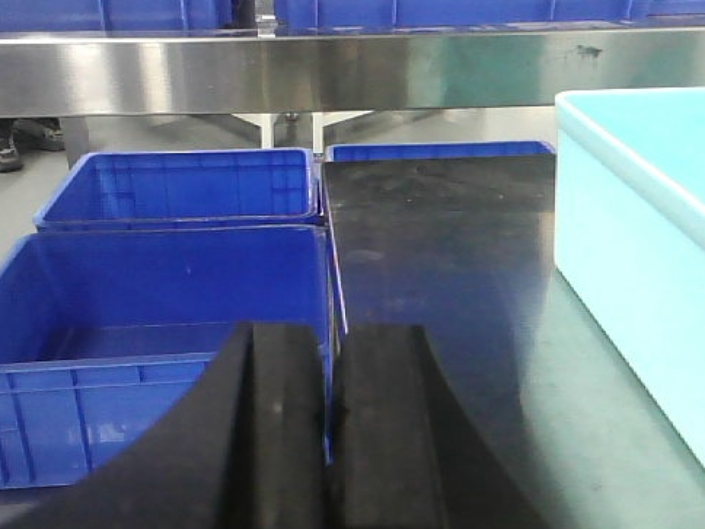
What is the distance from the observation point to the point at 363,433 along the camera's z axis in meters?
0.09

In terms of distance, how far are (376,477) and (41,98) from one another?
0.49 metres

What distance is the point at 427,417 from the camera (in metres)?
0.09

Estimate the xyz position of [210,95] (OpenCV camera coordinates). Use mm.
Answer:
(-101, -121, 504)

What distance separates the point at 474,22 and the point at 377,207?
0.647 ft

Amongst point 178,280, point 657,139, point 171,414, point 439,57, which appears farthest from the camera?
point 178,280

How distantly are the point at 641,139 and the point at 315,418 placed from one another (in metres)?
0.39

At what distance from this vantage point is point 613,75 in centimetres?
59.2

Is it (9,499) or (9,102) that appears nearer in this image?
(9,102)

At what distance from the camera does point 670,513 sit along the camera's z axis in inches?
11.72

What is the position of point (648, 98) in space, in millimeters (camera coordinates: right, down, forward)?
(169, -95, 421)

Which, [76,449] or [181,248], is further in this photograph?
[181,248]

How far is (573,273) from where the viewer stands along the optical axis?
1.368 ft

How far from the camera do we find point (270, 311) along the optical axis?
1147 millimetres

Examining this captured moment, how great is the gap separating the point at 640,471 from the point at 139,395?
580 millimetres

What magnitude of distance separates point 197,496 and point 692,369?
0.29 meters

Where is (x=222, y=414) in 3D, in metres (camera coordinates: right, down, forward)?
(-0.016, 0.018, 0.086)

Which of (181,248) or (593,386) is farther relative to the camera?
(181,248)

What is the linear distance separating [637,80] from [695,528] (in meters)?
0.41

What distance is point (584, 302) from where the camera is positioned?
0.40m

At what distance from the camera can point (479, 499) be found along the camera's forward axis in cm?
7.7

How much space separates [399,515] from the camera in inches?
3.00

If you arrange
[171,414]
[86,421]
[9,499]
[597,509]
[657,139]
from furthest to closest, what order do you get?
[9,499]
[86,421]
[657,139]
[597,509]
[171,414]
